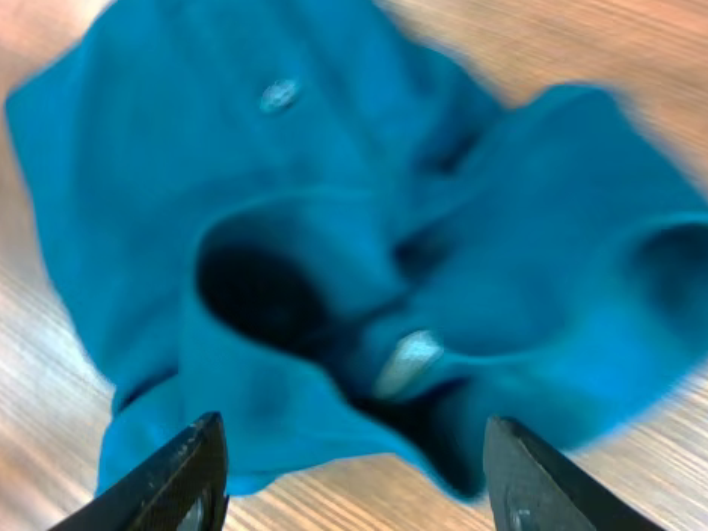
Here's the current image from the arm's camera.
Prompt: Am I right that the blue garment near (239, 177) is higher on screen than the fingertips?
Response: yes

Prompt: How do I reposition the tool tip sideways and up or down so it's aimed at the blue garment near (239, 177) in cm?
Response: left 5.5, up 1.6

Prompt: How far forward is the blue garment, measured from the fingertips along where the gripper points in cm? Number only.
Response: 13.1

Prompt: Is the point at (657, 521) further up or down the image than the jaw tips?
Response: down

